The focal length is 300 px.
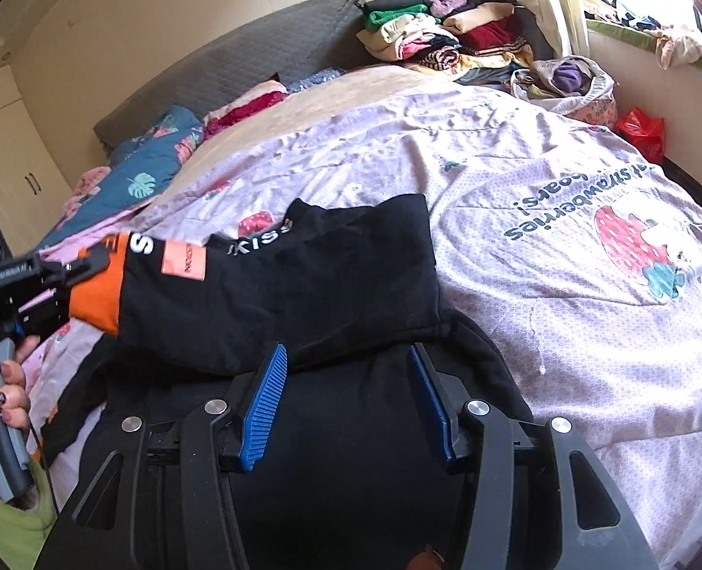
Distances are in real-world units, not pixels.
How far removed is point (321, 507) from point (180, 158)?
4.440 ft

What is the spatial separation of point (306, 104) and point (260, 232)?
931 millimetres

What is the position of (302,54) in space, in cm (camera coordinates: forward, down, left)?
(143.2, -145.6, 30.3)

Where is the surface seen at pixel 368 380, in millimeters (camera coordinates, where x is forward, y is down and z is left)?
(186, 62, -11)

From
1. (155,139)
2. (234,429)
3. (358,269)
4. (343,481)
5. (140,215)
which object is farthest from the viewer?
(155,139)

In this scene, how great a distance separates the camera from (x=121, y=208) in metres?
0.767

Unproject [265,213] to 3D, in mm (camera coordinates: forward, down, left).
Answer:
(418, -105, 127)

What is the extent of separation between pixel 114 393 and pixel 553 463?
14.86 inches

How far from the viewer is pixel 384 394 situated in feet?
0.570

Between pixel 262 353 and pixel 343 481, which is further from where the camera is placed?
pixel 262 353

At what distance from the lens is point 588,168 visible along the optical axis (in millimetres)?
253

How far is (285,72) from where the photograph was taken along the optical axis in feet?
4.902

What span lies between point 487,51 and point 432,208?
4.940 ft

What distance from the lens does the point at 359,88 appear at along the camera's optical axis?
0.942 metres

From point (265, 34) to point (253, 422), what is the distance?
2122mm

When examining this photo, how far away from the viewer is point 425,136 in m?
0.431

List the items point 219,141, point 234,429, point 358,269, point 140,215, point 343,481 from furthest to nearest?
point 219,141 → point 140,215 → point 358,269 → point 343,481 → point 234,429

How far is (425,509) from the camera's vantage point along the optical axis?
0.114 m

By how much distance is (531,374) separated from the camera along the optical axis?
0.486 feet

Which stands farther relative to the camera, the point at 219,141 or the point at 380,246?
the point at 219,141

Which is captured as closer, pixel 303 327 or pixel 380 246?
pixel 303 327

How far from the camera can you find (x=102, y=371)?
251mm

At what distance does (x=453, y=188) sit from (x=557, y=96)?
120.4 cm
